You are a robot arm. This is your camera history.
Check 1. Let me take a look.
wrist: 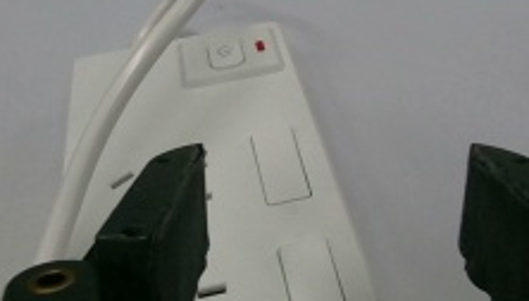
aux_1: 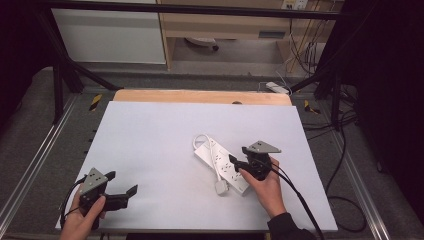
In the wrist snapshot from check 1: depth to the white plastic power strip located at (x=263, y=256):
5.6 inches
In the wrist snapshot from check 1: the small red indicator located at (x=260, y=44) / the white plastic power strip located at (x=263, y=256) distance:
3.6 inches
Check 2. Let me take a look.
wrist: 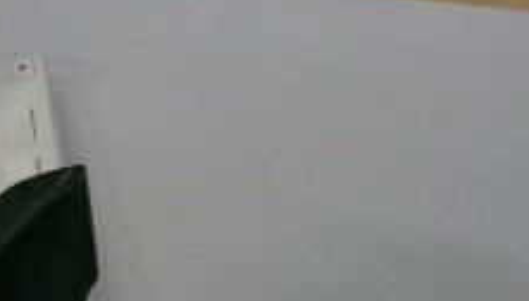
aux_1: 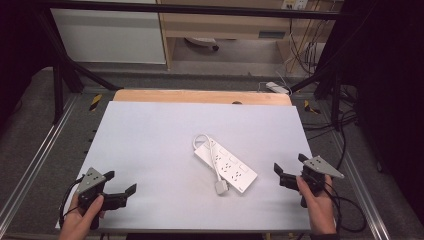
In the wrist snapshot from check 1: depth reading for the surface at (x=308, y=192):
6.1 inches
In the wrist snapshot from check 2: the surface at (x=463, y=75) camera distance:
12.1 inches
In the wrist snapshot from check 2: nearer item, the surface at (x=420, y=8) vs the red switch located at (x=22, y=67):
the red switch located at (x=22, y=67)
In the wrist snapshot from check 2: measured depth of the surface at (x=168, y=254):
8.6 inches
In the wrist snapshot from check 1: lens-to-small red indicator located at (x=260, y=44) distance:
7.9 inches
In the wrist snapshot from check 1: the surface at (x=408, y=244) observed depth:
6.6 inches
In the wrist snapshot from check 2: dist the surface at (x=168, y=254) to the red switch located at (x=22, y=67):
6.1 inches
